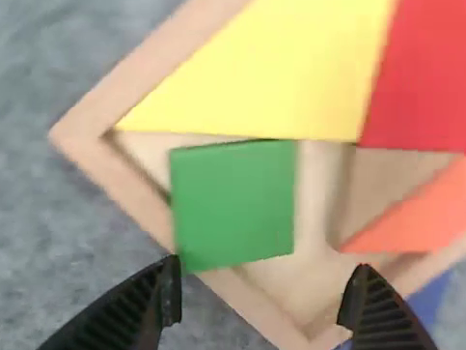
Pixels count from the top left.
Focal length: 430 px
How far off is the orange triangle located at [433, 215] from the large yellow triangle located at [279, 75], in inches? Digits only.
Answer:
2.8
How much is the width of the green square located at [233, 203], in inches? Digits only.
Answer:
1.5
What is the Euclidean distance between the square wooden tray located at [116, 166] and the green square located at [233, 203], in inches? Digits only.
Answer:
1.4
